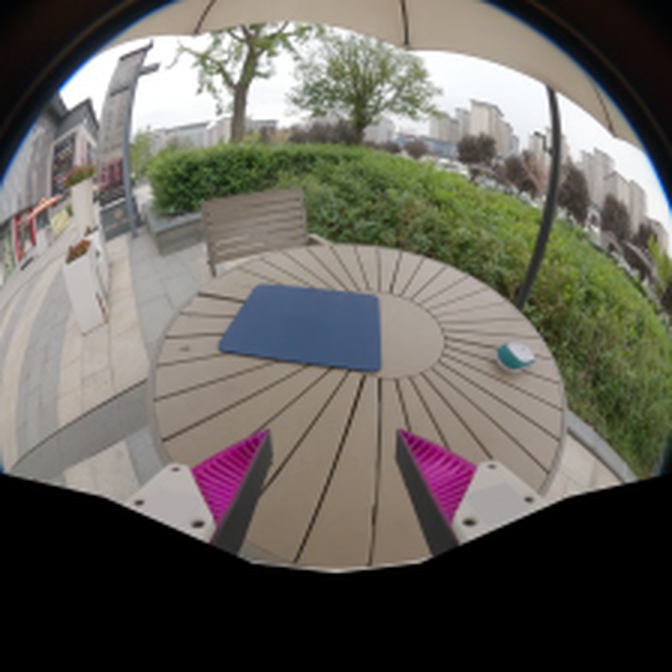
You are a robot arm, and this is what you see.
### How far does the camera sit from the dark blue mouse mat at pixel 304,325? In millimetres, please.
Along the camera's viewing axis, the dark blue mouse mat at pixel 304,325 is 444 millimetres out.

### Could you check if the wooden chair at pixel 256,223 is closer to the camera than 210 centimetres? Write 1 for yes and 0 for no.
1

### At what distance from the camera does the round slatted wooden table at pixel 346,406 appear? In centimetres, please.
Along the camera's viewing axis, the round slatted wooden table at pixel 346,406 is 32.8 centimetres out.

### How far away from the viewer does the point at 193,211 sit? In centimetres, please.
From the viewpoint of this photo, the point at 193,211 is 261.7 centimetres away.

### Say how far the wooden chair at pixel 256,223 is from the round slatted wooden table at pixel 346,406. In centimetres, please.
The wooden chair at pixel 256,223 and the round slatted wooden table at pixel 346,406 are 96.8 centimetres apart.

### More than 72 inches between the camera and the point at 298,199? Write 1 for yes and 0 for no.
0

